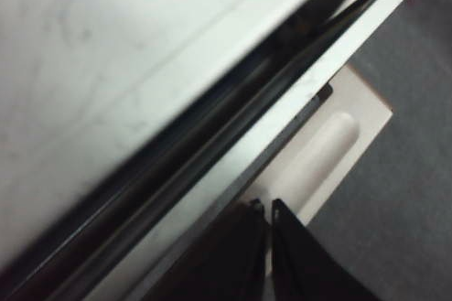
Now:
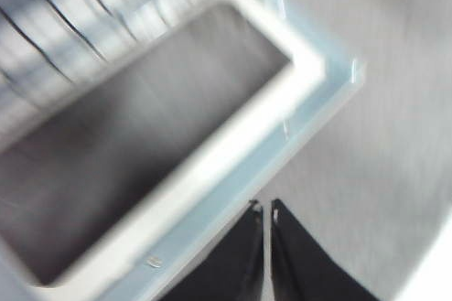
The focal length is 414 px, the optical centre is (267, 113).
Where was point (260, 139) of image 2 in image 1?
hidden
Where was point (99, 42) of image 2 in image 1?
hidden
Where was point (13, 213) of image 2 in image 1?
out of view
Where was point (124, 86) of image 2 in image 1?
hidden
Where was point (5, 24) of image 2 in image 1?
hidden
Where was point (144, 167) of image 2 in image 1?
out of view
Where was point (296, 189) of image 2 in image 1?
out of view
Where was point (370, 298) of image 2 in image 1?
on the gripper
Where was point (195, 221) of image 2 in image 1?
out of view
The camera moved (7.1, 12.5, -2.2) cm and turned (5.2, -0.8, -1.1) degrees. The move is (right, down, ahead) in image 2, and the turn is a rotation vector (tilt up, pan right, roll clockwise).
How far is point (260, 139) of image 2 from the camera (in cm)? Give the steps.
In image 1: hidden, so can't triangulate
Depth ≈ 27.9 cm
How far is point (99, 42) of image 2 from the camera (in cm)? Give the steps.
In image 1: hidden, so can't triangulate
Depth ≈ 31.0 cm
